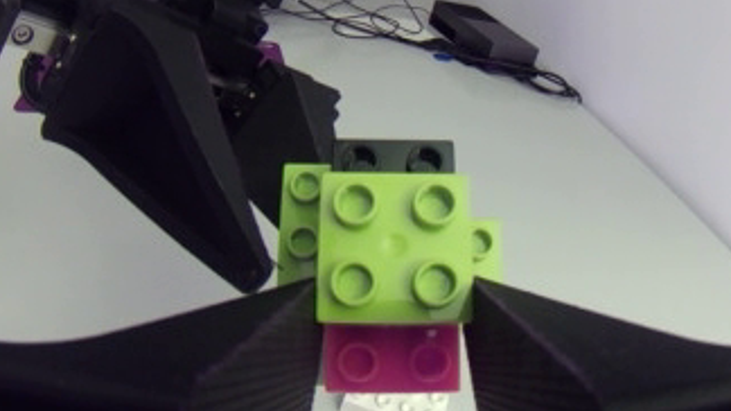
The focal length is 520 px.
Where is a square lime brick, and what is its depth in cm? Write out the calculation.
Pixel: (393, 258)
Edges: (321, 247), (473, 250)
Size in the image = √((473 − 321)² + (250 − 247)²) = 152 px
Actual size ≈ 3.2 cm
Distance = focal length × actual size ÷ size in the image = 520 × 3.2 ÷ 152 = 10.9 cm
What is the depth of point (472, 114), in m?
0.743
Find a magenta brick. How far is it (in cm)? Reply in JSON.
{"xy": [380, 357], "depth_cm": 10.9}
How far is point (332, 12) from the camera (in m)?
1.003
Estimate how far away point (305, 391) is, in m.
0.092
